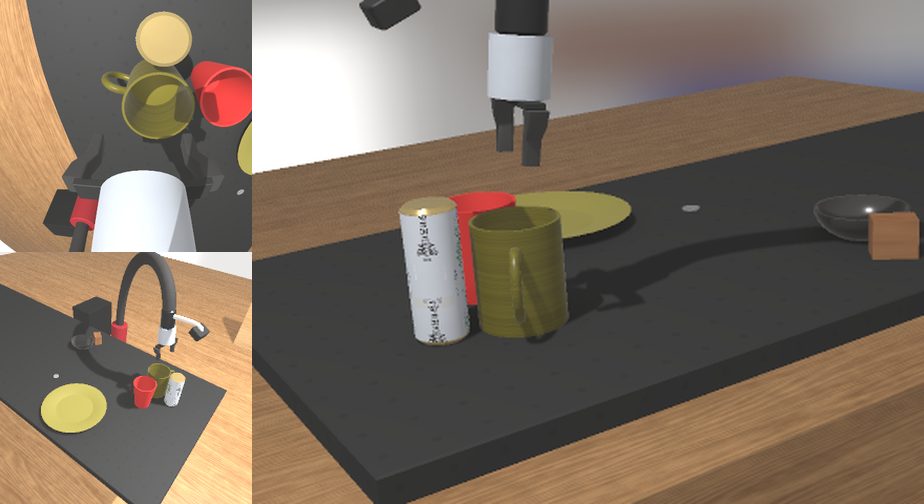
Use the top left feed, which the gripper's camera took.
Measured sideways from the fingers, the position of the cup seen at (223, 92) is 13.6 centimetres to the right.
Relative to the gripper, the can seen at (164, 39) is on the right.
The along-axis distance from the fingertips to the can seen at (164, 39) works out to 4.5 centimetres.
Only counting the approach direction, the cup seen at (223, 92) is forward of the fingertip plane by 13.2 centimetres.
